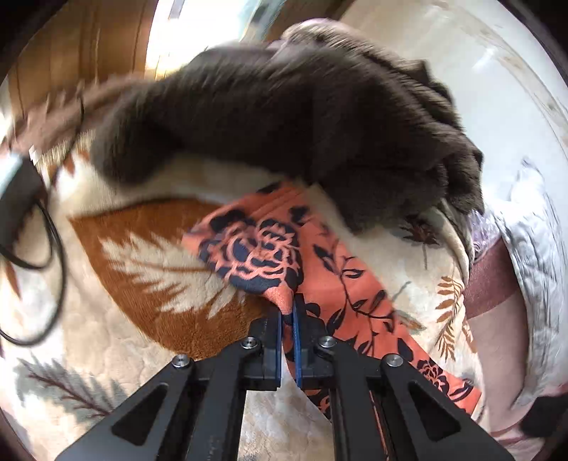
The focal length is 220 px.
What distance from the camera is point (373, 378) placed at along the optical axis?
0.202 ft

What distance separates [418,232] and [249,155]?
10.06 inches

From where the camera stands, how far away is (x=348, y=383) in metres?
0.054

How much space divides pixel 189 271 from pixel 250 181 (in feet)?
0.311

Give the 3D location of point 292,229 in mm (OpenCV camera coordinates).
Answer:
(7, -12, 174)

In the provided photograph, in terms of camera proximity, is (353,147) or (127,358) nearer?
(127,358)

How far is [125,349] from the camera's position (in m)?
0.094

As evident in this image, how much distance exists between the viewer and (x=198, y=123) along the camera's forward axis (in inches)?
5.13

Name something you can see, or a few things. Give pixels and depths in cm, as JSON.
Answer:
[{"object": "sleeve", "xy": [270, 255], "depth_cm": 15.3}, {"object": "dark brown fleece garment", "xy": [301, 106], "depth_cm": 12.9}]

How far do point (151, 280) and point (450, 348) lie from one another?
39.8 centimetres

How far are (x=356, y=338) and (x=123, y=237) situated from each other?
18.7cm

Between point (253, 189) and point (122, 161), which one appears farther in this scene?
point (253, 189)

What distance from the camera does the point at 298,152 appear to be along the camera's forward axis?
173 mm

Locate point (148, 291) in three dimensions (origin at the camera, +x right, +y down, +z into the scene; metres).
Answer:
(-0.083, 0.029, 0.115)

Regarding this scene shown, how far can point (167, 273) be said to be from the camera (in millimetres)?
125

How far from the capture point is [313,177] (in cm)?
21.0

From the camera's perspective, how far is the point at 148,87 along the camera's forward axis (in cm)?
9.7

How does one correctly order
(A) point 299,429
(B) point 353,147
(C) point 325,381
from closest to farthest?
(C) point 325,381 → (A) point 299,429 → (B) point 353,147
